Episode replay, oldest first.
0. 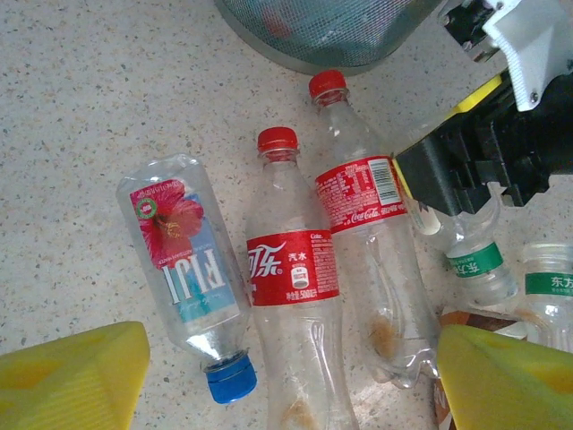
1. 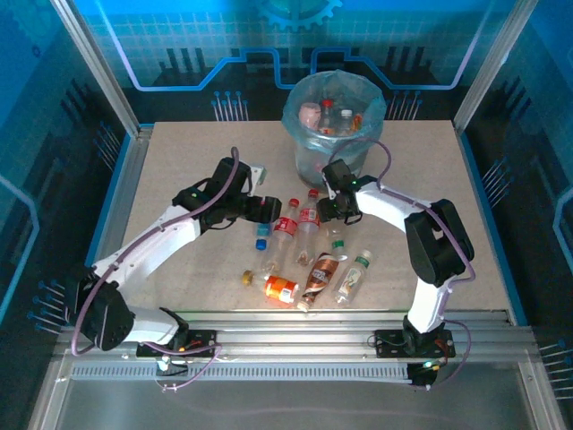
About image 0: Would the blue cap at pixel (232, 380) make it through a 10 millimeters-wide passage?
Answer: no
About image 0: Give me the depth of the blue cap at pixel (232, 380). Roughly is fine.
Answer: Estimated at 218 millimeters.
